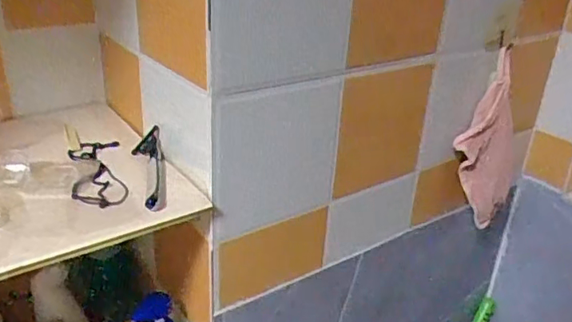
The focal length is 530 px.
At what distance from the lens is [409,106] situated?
69.9 cm

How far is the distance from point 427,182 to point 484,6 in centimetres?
24.0

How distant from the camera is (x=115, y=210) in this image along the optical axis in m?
0.468

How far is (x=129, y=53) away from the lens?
0.587 meters

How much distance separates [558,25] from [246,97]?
56.8 cm

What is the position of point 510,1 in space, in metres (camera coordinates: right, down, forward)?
(0.303, -0.215, 0.720)

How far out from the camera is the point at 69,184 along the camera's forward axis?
490mm

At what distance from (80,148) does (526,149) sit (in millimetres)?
697

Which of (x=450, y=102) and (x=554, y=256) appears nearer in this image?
(x=450, y=102)

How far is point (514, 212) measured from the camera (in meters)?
0.916

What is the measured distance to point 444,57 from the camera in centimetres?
64.1

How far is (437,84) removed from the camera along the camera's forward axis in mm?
676

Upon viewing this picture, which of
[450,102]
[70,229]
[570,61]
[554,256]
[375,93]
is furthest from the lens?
[554,256]

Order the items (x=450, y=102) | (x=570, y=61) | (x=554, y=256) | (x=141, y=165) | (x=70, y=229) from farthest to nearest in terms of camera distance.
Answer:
(x=554, y=256)
(x=570, y=61)
(x=450, y=102)
(x=141, y=165)
(x=70, y=229)

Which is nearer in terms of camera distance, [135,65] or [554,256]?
[135,65]

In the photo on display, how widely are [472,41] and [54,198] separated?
508 millimetres

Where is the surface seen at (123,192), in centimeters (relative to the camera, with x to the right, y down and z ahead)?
(-15.1, 3.0, 49.3)

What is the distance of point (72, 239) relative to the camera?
0.428 metres

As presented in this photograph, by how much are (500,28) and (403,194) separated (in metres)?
0.251

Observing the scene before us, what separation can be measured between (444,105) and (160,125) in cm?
37.8

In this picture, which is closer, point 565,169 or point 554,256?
point 565,169

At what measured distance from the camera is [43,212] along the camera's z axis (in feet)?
1.495

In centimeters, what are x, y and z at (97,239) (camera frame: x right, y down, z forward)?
(-15.3, 6.3, 43.1)
